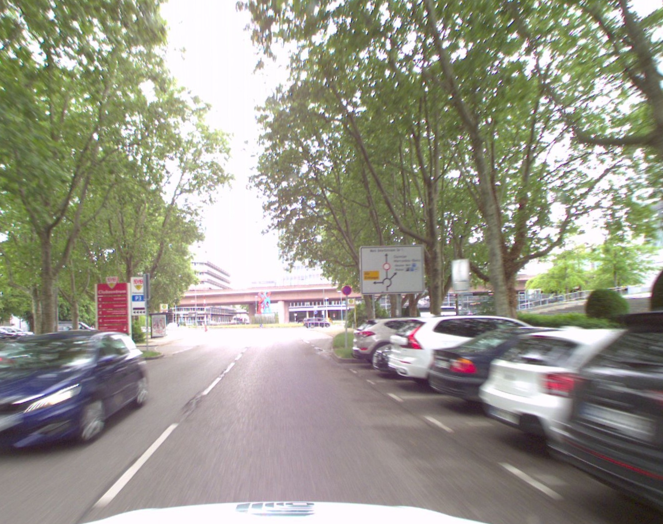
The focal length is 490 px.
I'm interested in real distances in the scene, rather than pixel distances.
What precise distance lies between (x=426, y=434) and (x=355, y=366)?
9624mm

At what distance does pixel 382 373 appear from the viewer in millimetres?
13770

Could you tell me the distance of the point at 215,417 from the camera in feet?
23.9

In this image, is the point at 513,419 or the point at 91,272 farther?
the point at 91,272

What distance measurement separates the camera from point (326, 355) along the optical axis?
21.1 metres

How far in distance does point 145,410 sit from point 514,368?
5.89 m

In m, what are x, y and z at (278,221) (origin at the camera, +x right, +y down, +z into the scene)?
(-3.64, -2.43, 30.98)

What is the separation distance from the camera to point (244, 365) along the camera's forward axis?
16.5 meters

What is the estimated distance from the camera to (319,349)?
25.7 metres

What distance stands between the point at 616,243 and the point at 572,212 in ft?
10.8

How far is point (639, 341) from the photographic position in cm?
384

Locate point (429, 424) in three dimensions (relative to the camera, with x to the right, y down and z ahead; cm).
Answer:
(135, 232, 700)

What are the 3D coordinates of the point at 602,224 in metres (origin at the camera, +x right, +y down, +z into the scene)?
(15.55, -1.96, 31.46)

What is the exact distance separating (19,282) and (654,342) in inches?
1935

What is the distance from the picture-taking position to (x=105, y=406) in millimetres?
6398

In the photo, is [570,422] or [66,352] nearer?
[570,422]

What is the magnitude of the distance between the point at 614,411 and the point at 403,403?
5.44 metres

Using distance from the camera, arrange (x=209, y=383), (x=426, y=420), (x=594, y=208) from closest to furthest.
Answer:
1. (x=426, y=420)
2. (x=209, y=383)
3. (x=594, y=208)

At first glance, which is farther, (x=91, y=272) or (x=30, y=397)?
(x=91, y=272)

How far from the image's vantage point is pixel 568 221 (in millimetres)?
30785

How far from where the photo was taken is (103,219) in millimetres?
32804

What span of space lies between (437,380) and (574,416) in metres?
4.37

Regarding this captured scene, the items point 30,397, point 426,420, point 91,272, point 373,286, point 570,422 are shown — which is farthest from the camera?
point 91,272
